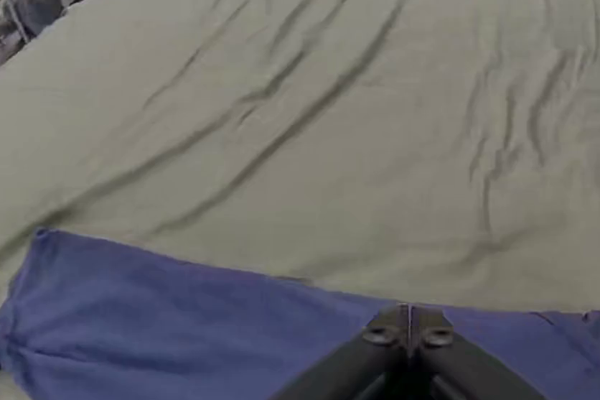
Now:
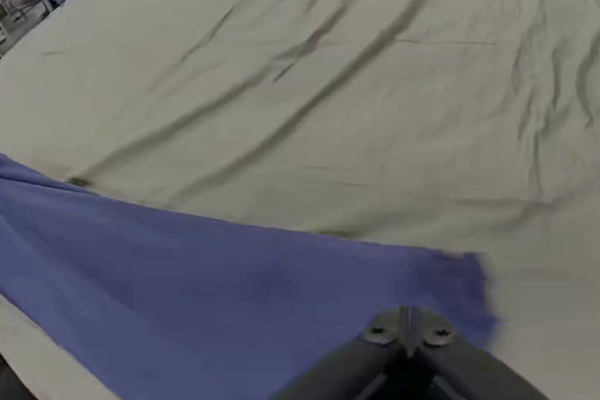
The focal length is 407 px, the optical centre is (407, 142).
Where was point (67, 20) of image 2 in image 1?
[41, 56]
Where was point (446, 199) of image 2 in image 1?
[398, 241]
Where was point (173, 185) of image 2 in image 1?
[139, 227]
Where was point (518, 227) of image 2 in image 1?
[468, 267]
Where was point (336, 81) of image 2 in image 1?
[296, 125]
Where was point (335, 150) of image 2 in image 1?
[293, 194]
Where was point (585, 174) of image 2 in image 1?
[535, 213]
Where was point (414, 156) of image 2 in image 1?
[368, 200]
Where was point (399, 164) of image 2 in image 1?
[353, 208]
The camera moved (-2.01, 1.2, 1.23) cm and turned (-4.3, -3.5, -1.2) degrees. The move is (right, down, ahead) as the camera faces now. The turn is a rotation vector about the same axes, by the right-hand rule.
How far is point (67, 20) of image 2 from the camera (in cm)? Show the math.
Same point in image 1: (41, 56)
Lens distortion: too large to triangulate
Depth by eye ≈ 78.4 cm
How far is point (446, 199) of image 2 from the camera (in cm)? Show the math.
Same point in image 1: (398, 241)
Lens distortion: small
With the camera's turn undone = (398, 241) rotated by (4.3, 3.5, 1.2) degrees = (421, 209)
Parallax in x = 421 − 446 = -25 px
Pixels from centre = 421 − 407 = 14 px
Depth = (focal length × move right − pixels from centre × move ahead) ÷ parallax = (407 × (-2.01) − 14 × 1.23) ÷ (-25) = (-818.07 − 17.22) ÷ (-25) = -835.29 ÷ (-25) = 33.4 cm
